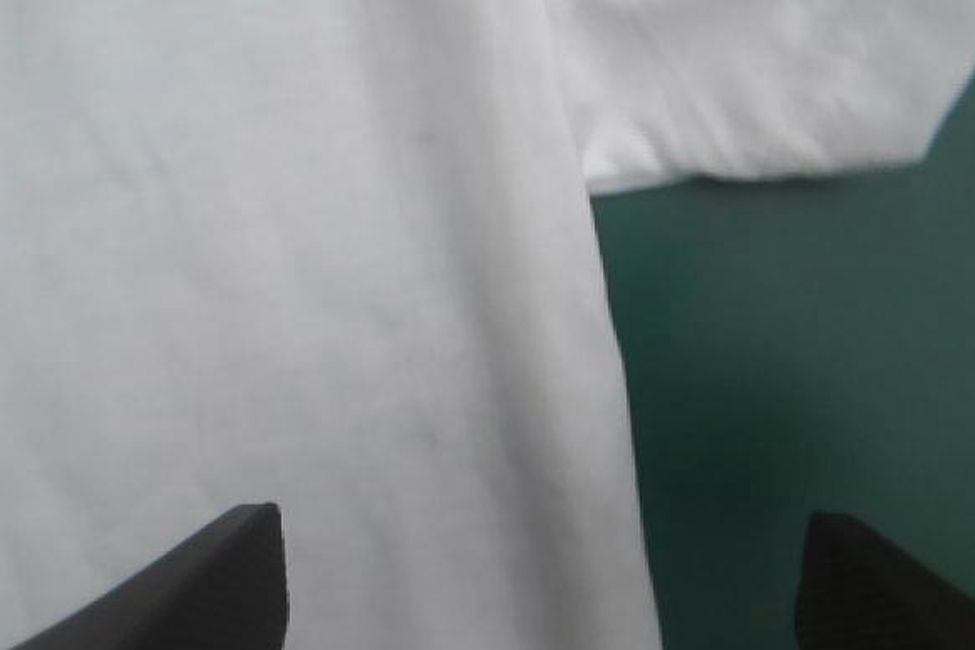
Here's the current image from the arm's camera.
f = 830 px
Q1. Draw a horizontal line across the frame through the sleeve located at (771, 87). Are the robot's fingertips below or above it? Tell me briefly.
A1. In the frame, the robot's fingertips are below the sleeve located at (771, 87).

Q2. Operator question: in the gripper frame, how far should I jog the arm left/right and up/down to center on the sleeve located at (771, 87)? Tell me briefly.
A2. It's 44 mm to the right and 64 mm up.

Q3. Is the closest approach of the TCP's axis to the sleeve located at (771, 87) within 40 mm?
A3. No

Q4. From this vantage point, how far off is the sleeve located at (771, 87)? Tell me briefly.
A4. The depth of the sleeve located at (771, 87) is 161 mm.

